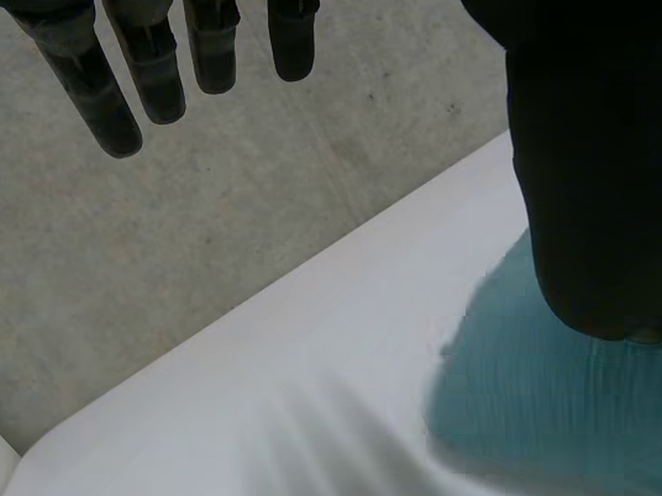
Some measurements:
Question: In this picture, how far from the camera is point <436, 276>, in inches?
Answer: ~19.0 inches

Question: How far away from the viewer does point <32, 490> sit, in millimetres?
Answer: ~484 millimetres

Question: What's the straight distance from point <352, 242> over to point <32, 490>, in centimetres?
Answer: ~47.4 centimetres

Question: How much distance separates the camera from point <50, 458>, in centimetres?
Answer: ~53.5 centimetres

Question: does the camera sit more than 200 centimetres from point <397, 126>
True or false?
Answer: False

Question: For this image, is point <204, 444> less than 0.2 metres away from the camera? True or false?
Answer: False

